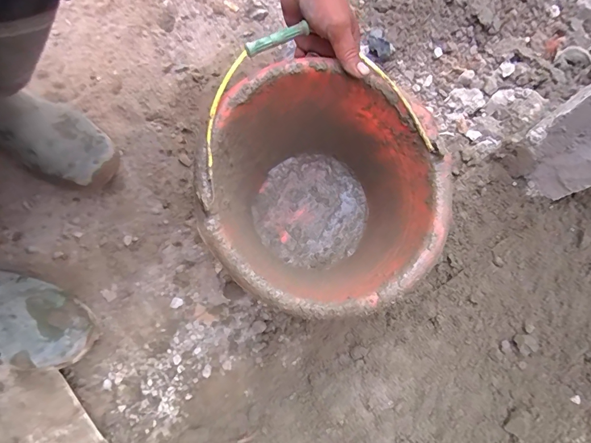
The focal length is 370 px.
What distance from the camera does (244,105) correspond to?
0.422 meters

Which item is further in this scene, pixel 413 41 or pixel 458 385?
pixel 413 41

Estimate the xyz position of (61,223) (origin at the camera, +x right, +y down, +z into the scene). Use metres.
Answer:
(-0.331, 0.003, 0.522)

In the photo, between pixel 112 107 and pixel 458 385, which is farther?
pixel 112 107

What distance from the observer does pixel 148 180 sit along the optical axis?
54.9 cm

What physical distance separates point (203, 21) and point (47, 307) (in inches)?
19.31

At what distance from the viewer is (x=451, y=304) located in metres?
0.537

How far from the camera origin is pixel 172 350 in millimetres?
529

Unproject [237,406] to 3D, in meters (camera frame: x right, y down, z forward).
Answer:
(-0.081, 0.256, 0.510)

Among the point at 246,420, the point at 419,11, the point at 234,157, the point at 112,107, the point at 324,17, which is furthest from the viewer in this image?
the point at 419,11

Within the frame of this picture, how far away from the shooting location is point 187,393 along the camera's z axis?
0.518 metres

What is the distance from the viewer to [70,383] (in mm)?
495

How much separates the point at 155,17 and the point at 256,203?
346 mm

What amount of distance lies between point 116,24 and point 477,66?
1.981ft

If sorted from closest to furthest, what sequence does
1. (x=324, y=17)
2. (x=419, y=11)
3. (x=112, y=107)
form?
(x=324, y=17) < (x=112, y=107) < (x=419, y=11)

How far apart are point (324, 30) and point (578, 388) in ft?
1.897

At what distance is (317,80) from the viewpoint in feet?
1.431

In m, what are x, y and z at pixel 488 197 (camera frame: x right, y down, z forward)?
(0.299, -0.037, 0.571)

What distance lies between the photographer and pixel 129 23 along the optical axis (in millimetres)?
592

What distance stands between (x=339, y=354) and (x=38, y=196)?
1.579 feet

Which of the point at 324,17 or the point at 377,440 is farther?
the point at 377,440

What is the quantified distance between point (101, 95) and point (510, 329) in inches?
27.57

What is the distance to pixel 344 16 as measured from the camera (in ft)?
1.282
